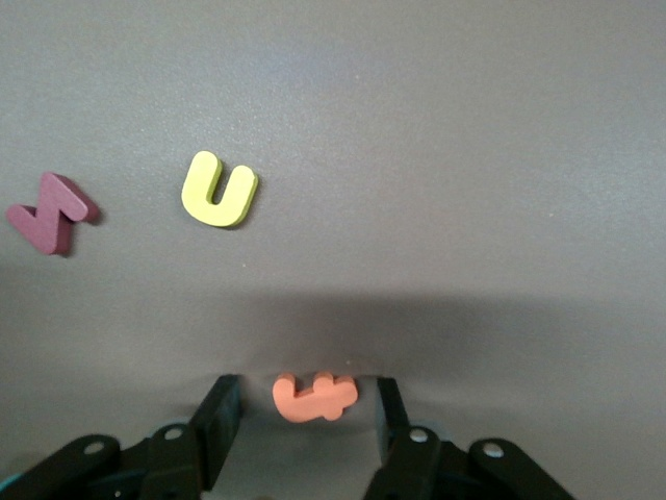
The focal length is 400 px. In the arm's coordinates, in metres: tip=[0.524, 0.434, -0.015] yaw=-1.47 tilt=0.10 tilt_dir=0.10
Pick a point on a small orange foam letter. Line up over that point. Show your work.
Small orange foam letter: at (329, 395)
Where the gripper would land: (309, 398)
Gap right in the picture ≈ 0.009 m
Gap up in the picture ≈ 0.006 m
Picture right, in the arm's axes = (cos(yaw), sin(yaw)) = (cos(-1.47), sin(-1.47)) = (0.101, -0.995)
Picture up, in the arm's axes = (-sin(yaw), cos(yaw)) = (0.995, 0.101)
Move = gap right × picture right + gap up × picture up = 0.009 × (0.101, -0.995) + 0.006 × (0.995, 0.101) = (0.007, -0.008) m
New position = tip + move = (0.524, 0.434) + (0.007, -0.008) = (0.531, 0.426) m
Distance to move = √(0.007² + (-0.008)²) = 0.011 m
Lined up before the move (within 0.02 m)? 0.011 < 0.02, so yes
